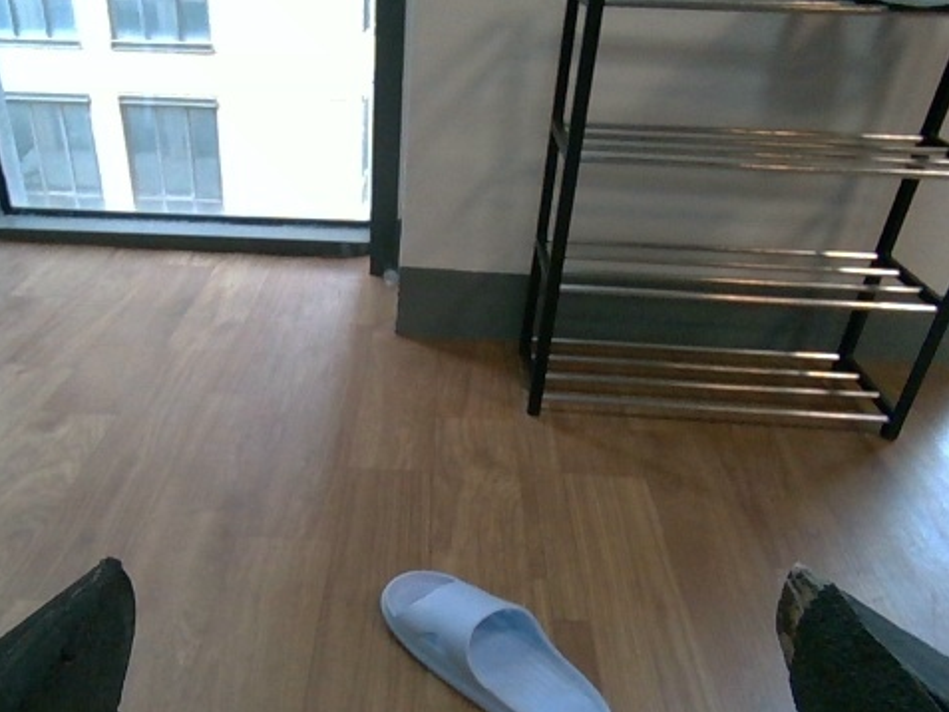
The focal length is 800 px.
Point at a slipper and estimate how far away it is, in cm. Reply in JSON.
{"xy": [478, 639], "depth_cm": 70.0}
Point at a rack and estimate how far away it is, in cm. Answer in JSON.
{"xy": [707, 380], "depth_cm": 115.8}
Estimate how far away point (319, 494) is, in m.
0.922
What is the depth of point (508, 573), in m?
0.815
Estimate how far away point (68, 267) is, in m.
1.519
